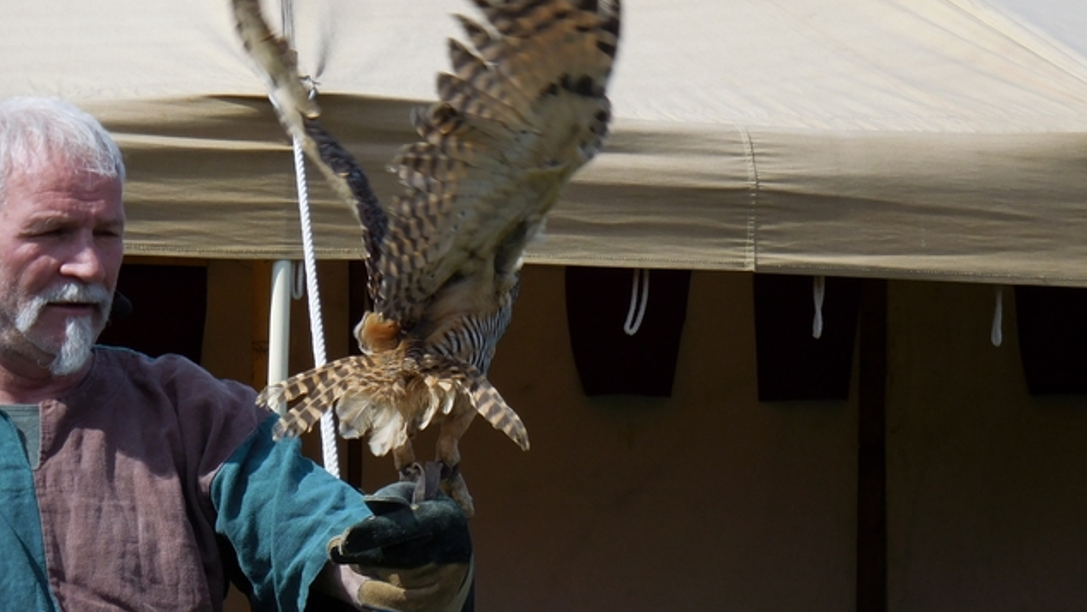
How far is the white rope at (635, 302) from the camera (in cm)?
627.0
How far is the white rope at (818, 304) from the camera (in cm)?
639.6
